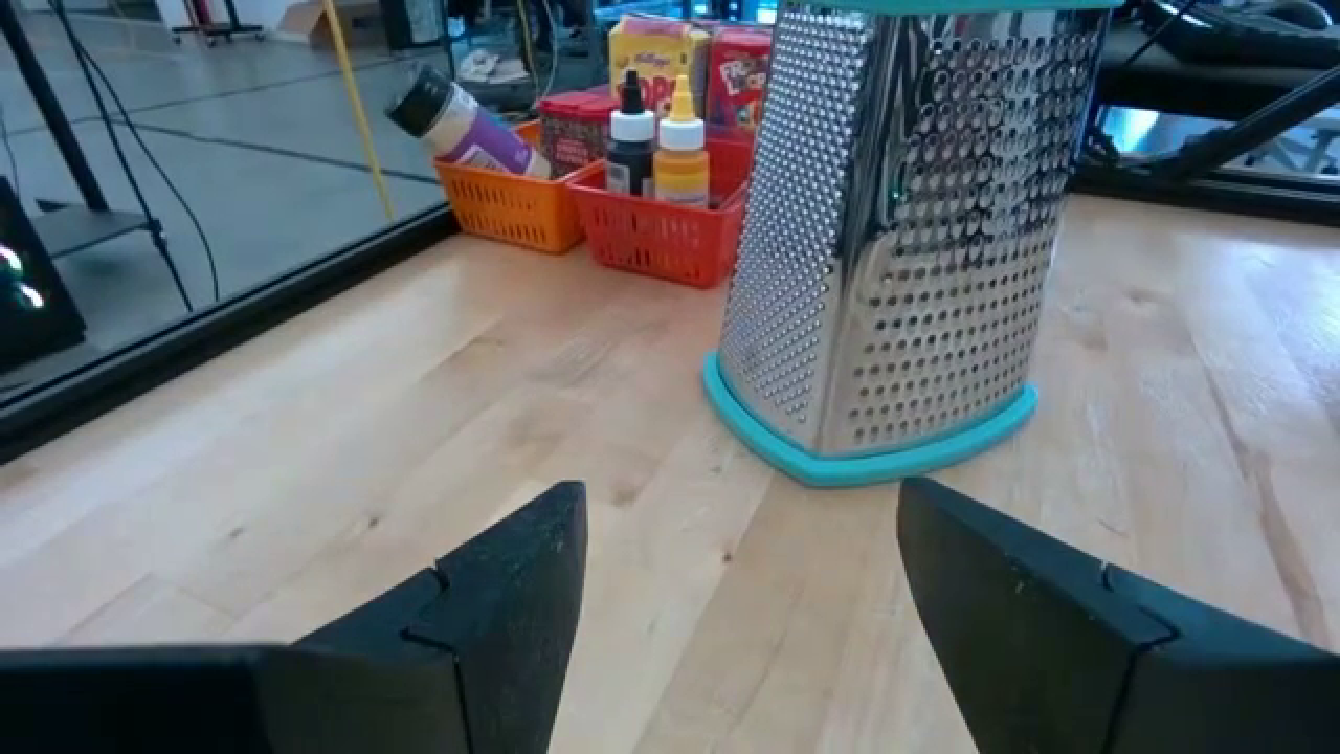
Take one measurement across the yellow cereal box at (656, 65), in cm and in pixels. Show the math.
Real span ~ 7.9 cm
Opposite edges: (612, 62), (706, 70)
Apparent span = sqrt((706 - 612)**2 + (70 - 62)**2) = 94 px
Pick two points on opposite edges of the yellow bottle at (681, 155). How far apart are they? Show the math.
Real span ~ 7.6 cm
Opposite edges: (681, 76), (681, 204)
Apparent span = 204 - 76 = 128 px
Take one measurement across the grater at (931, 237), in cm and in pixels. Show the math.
Real span ~ 13.0 cm
Opposite edges: (747, 203), (1050, 260)
Apparent span = sqrt((1050 - 747)**2 + (260 - 203)**2) = 308 px
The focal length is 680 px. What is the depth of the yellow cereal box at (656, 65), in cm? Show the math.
Depth = focal length * real span / apparent span = 680 * 7.9 / 94 = 57.1 cm
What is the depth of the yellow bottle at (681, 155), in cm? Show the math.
Depth = focal length * real span / apparent span = 680 * 7.6 / 128 = 40.4 cm
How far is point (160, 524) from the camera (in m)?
0.26
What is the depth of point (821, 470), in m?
0.28
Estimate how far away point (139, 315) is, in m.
2.03
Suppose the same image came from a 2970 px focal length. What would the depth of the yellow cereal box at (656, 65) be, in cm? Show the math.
Depth = focal length * real span / apparent span = 2970 * 7.9 / 94 = 249.6 cm
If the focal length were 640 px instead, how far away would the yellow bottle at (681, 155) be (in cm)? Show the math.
Depth = focal length * real span / apparent span = 640 * 7.6 / 128 = 38.0 cm
